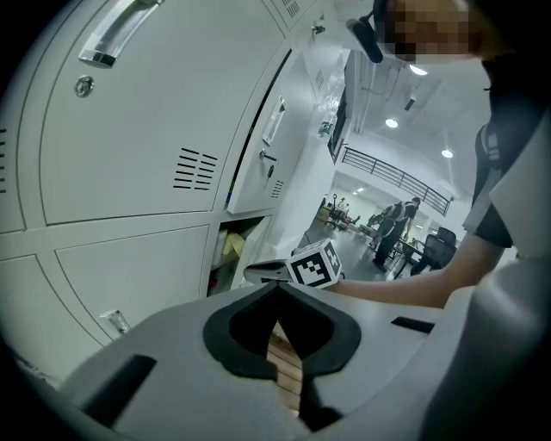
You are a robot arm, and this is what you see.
- Distance, the upper-level railing at (387, 171) to point (378, 164)?
- approx 0.52 metres
- Check whether the distance from the camera to the upper-level railing at (387, 171) exceeds 1.8 metres.
- Yes
- How much more distant than point (351, 118) is point (362, 154)?
- Looks like 0.62 metres.
